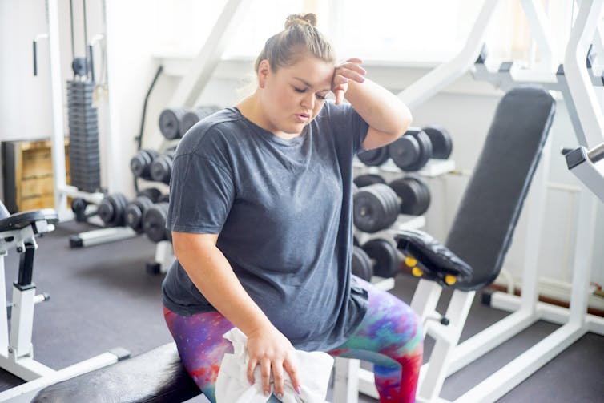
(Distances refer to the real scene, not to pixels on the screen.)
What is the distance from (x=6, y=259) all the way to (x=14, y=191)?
2.71 feet

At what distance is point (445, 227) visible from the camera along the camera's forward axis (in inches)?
139

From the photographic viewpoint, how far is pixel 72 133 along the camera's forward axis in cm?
419

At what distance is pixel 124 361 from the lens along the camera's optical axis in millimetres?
1556

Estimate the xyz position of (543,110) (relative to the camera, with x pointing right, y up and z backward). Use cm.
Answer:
(82, 31, -232)

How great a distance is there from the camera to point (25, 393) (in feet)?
6.89

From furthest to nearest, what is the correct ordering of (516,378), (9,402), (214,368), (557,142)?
(557,142) > (516,378) > (9,402) > (214,368)

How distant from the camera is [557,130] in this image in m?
3.09

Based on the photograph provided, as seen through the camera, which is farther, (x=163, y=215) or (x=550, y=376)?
(x=163, y=215)

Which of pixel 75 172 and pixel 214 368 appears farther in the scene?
pixel 75 172

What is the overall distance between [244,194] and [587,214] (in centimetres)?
192

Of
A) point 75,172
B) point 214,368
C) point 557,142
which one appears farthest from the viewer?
point 75,172

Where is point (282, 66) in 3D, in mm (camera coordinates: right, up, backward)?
(-38, 261, -1320)

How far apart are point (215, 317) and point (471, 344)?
4.98 feet

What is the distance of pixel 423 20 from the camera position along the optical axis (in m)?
3.73

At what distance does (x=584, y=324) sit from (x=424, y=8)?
185 centimetres

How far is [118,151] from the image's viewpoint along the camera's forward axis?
4.18 meters

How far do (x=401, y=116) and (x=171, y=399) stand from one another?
0.80 m

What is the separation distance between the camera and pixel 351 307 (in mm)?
1538

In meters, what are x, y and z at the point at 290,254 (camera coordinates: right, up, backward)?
(-0.02, -0.11, -1.38)

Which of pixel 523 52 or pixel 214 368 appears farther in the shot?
pixel 523 52

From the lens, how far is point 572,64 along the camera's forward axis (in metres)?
2.24

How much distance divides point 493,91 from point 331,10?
107 centimetres
